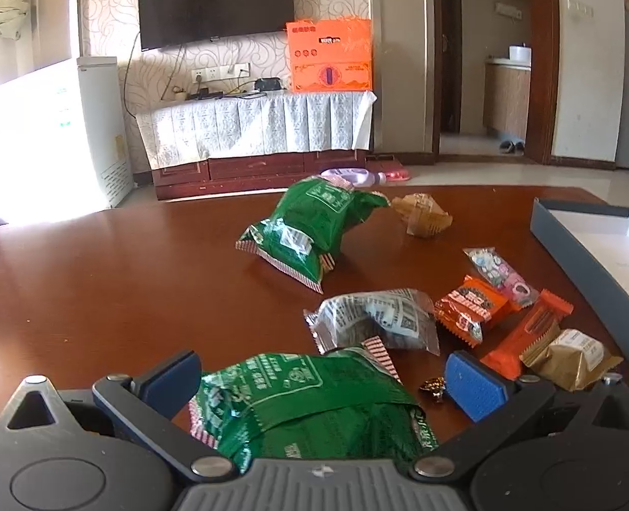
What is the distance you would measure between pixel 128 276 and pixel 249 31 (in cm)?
199.9

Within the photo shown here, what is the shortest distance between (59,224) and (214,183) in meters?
1.46

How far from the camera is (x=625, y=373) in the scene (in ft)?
0.68

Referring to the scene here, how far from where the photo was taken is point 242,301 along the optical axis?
327 mm

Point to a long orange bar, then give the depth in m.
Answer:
(527, 334), 0.245 m

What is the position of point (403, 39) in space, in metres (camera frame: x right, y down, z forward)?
(0.529, -1.323, 2.000)

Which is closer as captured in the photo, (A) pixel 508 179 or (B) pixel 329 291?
(B) pixel 329 291

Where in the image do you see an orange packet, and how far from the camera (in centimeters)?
(469, 306), 27.1 centimeters

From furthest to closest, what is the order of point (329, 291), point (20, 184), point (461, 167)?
point (461, 167) → point (20, 184) → point (329, 291)

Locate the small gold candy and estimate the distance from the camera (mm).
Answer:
(434, 387), 226 mm

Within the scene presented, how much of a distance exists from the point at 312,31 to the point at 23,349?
1784mm

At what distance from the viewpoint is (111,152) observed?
1.84 m

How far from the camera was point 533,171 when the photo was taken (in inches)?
90.54

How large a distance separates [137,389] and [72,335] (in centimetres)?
25.5

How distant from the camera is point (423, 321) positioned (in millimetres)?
255

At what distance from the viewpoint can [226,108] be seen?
5.741 feet

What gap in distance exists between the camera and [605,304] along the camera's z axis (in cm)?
25.6

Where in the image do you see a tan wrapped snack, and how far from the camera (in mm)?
(424,215), 402 mm

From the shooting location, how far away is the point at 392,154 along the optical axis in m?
2.35

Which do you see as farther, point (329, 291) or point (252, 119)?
point (252, 119)

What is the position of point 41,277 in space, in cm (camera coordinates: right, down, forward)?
(-34.8, 2.5, 38.9)

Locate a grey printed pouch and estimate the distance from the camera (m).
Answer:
(376,318), 0.251 m

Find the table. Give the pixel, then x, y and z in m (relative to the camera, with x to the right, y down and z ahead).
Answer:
(97, 283), at (-0.239, 0.029, 0.368)
